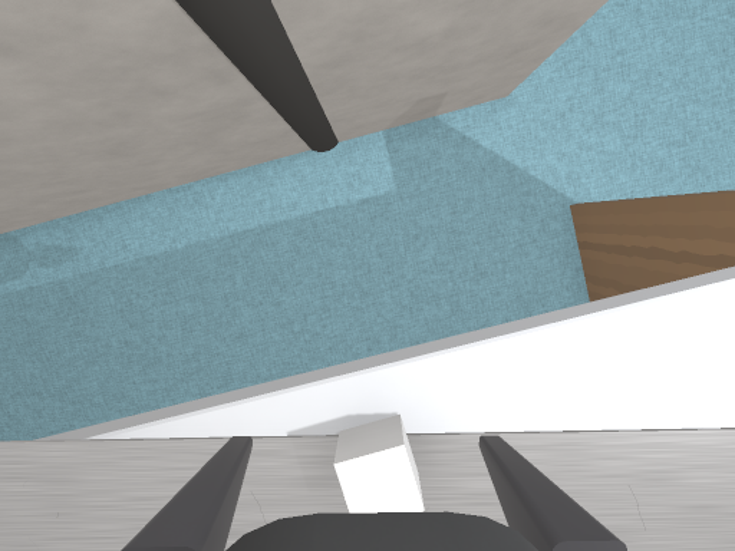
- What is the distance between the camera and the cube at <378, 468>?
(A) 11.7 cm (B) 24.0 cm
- B
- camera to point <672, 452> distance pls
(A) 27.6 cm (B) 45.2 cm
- A
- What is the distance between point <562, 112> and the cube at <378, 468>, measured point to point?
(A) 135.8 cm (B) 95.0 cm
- B
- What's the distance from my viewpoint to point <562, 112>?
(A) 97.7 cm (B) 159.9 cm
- A
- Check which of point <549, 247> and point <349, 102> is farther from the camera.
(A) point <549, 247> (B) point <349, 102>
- A
